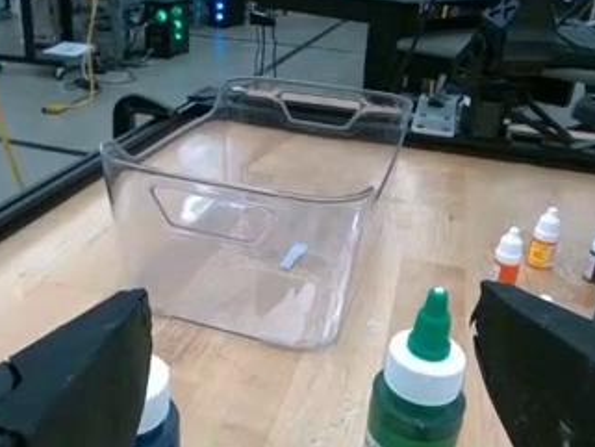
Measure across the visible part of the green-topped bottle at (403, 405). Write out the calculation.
Actual size ~ 3.3 cm
Edges: (369, 400), (463, 416)
Size in the image = sqrt((463 - 369)**2 + (416 - 400)**2) = 95 px
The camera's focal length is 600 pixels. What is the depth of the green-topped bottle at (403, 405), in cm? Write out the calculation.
Depth = focal length * actual size / size in the image = 600 * 3.3 / 95 = 20.8 cm
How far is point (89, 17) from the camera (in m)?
3.57
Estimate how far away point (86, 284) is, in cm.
42.4
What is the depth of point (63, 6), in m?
3.51
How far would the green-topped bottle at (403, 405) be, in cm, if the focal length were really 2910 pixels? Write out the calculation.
Depth = focal length * actual size / size in the image = 2910 * 3.3 / 95 = 101.1 cm
